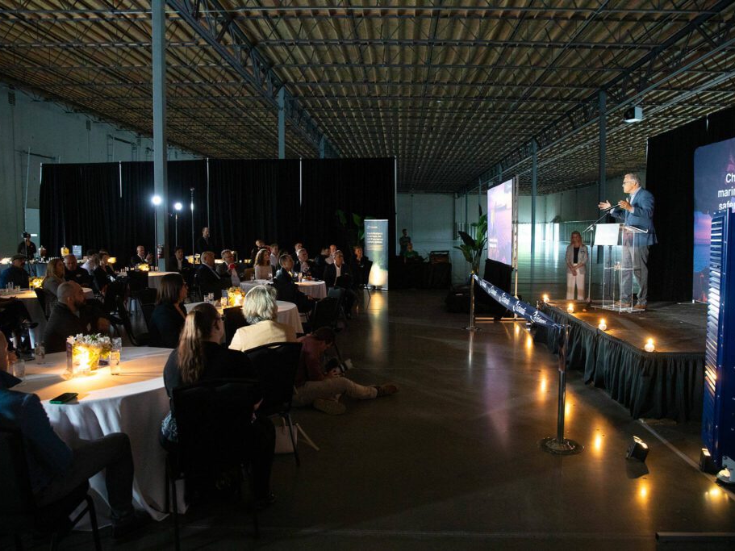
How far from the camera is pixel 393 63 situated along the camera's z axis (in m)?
10.8

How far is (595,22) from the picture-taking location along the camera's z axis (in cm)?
876

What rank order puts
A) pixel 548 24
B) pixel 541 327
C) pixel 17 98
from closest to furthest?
1. pixel 541 327
2. pixel 548 24
3. pixel 17 98

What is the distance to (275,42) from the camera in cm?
969

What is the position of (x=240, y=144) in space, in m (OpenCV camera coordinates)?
(-5.14, -5.27, 20.99)

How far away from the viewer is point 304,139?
19.4m

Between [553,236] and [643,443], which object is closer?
[643,443]

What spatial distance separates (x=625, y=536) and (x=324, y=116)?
15363 millimetres

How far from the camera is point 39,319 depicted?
6234 millimetres

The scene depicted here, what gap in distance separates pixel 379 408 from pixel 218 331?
2026 millimetres

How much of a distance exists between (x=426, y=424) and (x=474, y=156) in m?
20.6

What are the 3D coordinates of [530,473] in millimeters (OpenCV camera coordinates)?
(1005, 1219, 3179)

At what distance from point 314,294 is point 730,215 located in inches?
233

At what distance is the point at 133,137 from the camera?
18247 mm

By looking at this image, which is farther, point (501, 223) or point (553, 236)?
point (553, 236)

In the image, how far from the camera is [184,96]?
13.6 m

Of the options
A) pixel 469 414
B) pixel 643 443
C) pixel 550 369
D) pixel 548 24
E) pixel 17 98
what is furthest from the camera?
pixel 17 98

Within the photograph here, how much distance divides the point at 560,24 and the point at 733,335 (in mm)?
7592

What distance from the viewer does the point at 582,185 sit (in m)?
33.9

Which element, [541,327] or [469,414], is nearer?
[469,414]

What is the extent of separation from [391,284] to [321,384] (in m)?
9.75

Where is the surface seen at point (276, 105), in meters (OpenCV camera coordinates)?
(-2.12, -3.97, 12.13)

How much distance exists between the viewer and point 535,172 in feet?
60.4
